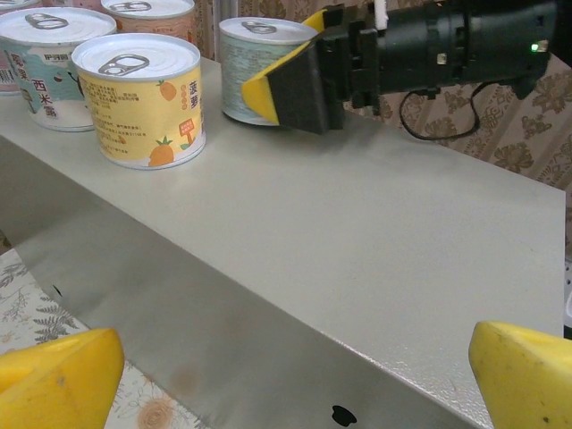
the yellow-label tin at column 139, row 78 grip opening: 6.8 centimeters.
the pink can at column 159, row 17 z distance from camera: 27.2 centimeters.
